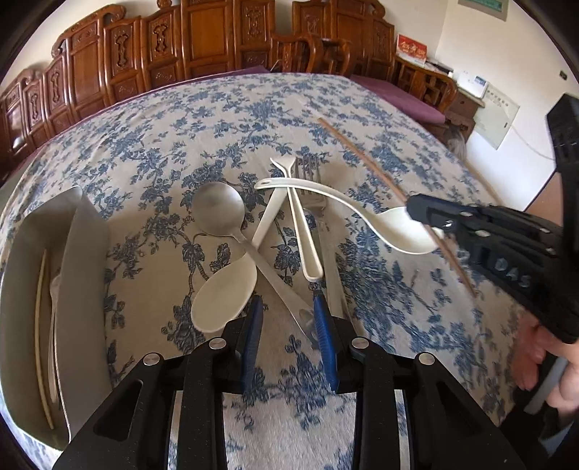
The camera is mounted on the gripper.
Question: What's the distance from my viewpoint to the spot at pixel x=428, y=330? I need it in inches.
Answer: Depth: 5.4 in.

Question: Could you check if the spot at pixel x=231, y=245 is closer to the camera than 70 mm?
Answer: no

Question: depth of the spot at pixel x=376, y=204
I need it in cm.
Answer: Close to 20.7 cm.

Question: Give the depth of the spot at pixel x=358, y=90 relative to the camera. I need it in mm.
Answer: It's roughly 444 mm from the lens.

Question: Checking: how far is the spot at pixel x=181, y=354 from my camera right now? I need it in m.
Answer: About 0.119 m.

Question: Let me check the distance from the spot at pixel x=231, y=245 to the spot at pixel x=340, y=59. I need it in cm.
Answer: roughly 86.7 cm

